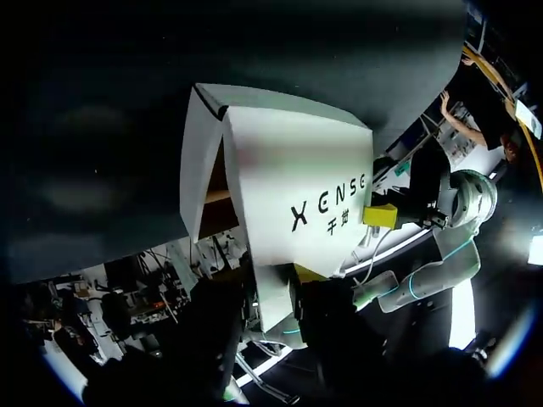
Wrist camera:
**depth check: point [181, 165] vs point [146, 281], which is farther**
point [146, 281]

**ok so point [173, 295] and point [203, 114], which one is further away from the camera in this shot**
point [173, 295]

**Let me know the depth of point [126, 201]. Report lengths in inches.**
around 4.7 inches

